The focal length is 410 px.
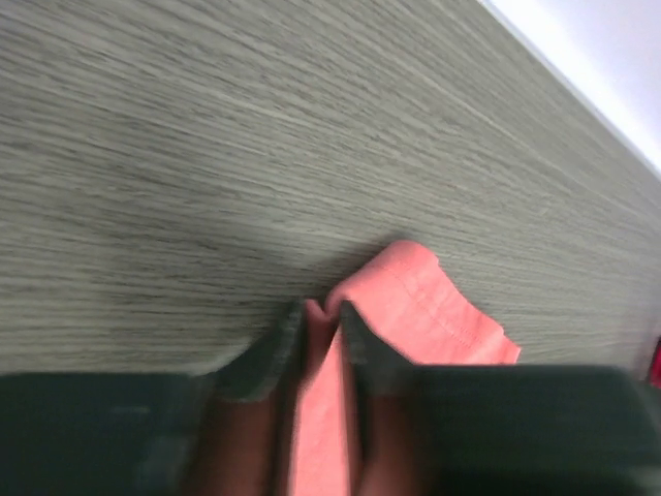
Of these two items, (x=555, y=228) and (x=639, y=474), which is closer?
(x=639, y=474)

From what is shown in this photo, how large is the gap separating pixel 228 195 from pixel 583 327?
0.33 metres

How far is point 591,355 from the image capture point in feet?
1.18

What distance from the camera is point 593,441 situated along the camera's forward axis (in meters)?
0.03

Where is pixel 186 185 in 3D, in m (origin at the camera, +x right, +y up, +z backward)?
(-0.043, 0.019, -0.119)

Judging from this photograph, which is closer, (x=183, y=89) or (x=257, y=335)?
(x=183, y=89)

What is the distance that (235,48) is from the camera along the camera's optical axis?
11.9 centimetres

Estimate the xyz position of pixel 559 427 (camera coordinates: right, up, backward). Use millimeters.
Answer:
(18, -14, -31)

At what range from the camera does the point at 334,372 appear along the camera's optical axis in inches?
6.69

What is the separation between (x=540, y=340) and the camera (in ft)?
0.95

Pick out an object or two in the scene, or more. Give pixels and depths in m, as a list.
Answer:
- salmon cloth (444, 310): 0.205 m

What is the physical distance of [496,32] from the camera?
185 mm

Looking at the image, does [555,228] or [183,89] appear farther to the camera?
[555,228]

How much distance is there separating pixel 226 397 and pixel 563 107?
0.26 meters

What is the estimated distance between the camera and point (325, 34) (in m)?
0.14

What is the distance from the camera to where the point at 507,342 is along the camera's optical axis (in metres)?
0.25

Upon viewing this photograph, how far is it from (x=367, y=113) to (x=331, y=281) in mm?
66

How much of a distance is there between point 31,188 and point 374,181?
0.11 meters
